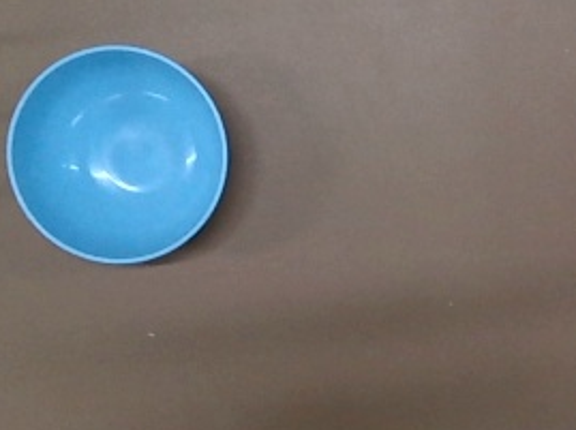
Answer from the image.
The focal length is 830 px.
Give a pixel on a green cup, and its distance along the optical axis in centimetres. I can't see the green cup here.
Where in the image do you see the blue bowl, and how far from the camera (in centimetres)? (118, 155), 56.7cm
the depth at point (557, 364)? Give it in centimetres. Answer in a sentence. The z-distance from the camera to point (557, 364) is 55.9cm.
